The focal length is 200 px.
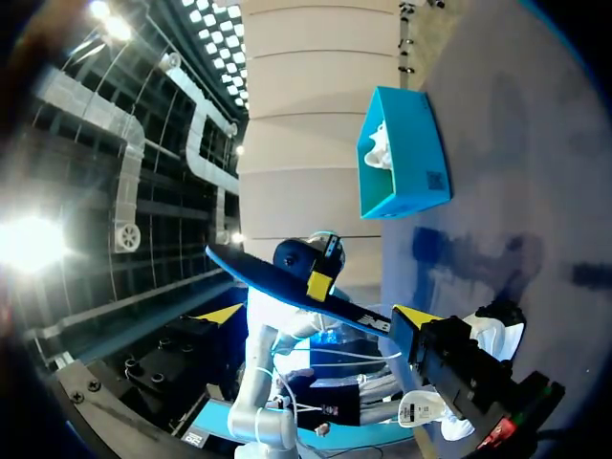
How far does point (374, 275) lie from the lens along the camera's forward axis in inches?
81.98

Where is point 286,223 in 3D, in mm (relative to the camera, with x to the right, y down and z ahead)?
(-328, -118, 1955)

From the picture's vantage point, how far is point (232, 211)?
5.829 meters

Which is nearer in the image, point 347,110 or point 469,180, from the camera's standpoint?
point 469,180

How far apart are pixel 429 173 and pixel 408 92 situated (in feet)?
0.776

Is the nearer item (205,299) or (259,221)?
(259,221)

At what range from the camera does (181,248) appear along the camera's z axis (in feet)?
13.764

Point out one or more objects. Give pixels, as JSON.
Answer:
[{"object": "insole", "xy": [278, 282]}]

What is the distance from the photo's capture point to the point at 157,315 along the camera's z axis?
3.071 metres

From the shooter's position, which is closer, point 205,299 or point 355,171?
point 355,171

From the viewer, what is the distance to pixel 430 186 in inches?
14.56

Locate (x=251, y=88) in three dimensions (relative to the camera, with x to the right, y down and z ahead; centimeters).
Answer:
(-78.8, -168.1, 175.5)

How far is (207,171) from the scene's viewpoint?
467.2 centimetres

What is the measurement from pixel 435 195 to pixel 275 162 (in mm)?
1709

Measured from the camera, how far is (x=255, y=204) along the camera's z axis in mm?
1913

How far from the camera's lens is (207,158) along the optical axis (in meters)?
4.668

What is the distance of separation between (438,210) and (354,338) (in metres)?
2.121

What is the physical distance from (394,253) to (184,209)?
504.4cm
